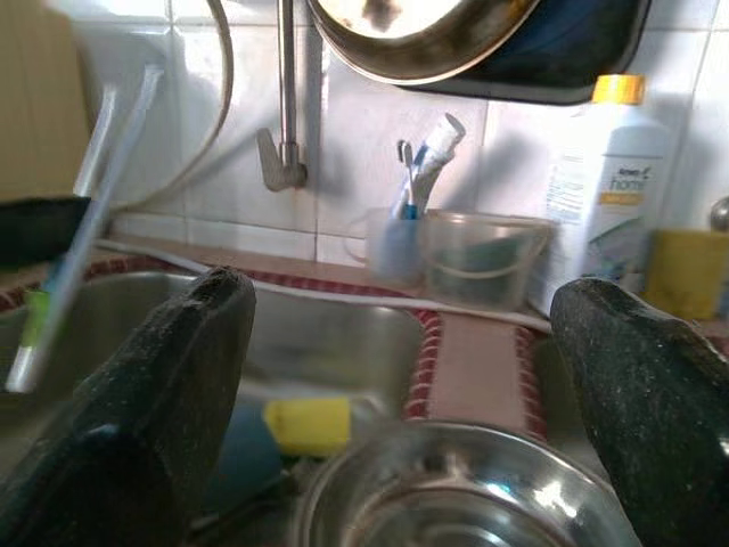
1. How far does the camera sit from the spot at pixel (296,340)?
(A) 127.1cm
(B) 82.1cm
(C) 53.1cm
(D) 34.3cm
C
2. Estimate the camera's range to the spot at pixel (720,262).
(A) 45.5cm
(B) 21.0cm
A
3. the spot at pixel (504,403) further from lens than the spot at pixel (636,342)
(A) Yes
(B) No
A
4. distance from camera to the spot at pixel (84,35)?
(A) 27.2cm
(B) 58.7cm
B
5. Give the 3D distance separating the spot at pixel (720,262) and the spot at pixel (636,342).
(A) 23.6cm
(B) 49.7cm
B
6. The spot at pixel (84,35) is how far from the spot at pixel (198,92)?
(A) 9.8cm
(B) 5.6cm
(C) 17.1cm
C
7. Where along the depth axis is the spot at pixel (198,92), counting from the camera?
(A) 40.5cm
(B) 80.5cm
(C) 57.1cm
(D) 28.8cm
C
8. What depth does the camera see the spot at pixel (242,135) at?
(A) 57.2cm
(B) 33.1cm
A
